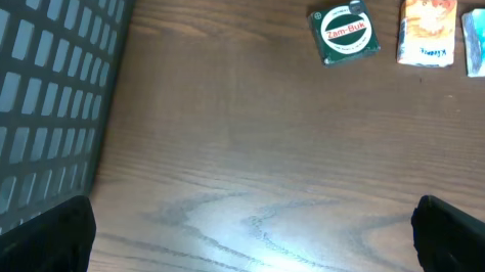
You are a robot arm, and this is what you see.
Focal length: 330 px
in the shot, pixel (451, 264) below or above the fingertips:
Below
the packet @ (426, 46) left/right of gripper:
Right
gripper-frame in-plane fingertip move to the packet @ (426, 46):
19.3 centimeters right, then 3.6 centimeters down
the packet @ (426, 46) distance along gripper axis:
27.9 centimeters
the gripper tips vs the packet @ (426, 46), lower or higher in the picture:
Lower
